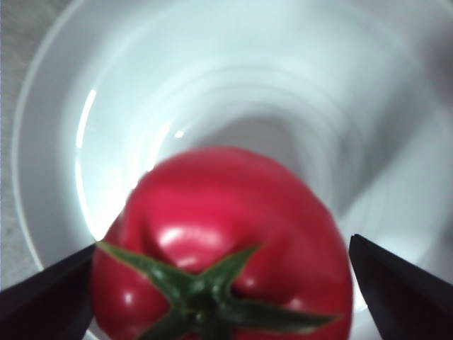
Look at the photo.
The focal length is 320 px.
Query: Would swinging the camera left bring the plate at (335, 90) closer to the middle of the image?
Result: no
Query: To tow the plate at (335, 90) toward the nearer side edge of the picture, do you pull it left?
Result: no
